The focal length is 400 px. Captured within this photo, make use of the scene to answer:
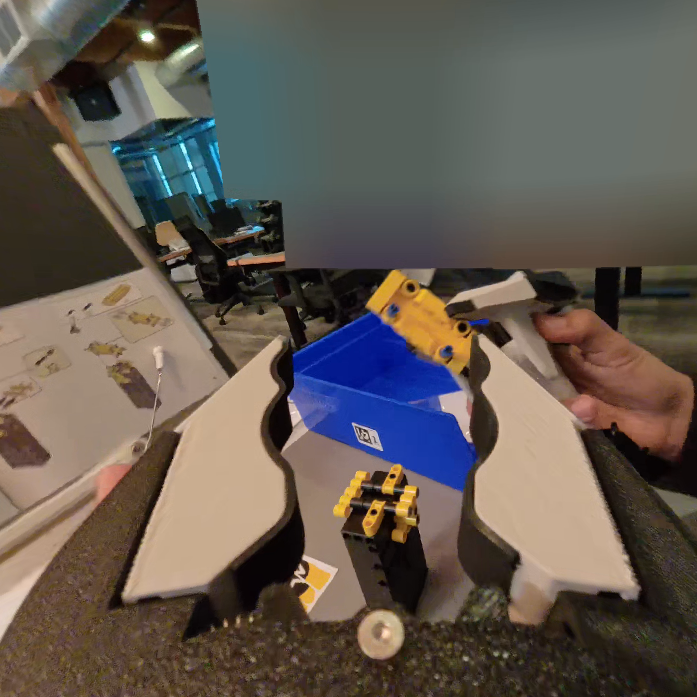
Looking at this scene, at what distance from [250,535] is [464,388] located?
0.595 ft

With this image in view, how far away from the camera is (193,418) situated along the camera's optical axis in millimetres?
97

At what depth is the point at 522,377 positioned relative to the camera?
10.5 cm

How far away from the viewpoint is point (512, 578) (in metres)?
0.062

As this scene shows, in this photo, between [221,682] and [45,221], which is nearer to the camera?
[221,682]

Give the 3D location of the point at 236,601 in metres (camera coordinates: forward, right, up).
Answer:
(0.064, -0.018, -0.041)

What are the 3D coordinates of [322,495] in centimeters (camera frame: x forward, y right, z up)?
(42.8, -2.7, -16.2)

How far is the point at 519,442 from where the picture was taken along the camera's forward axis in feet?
0.273

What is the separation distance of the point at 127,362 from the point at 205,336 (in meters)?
0.076

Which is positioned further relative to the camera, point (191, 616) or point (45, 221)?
point (45, 221)

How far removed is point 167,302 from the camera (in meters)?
0.400

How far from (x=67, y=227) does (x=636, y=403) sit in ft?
1.501

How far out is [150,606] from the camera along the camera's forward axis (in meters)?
0.059

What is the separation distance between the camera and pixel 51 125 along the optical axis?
0.397 meters

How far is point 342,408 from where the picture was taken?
452mm

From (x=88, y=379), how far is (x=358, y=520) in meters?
0.238

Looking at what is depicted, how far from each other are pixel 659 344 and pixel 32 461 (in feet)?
7.340

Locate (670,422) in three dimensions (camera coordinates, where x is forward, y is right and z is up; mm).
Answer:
(238, 208, -48)

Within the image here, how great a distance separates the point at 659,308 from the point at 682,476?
241.3 cm

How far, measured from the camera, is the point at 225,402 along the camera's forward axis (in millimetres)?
102
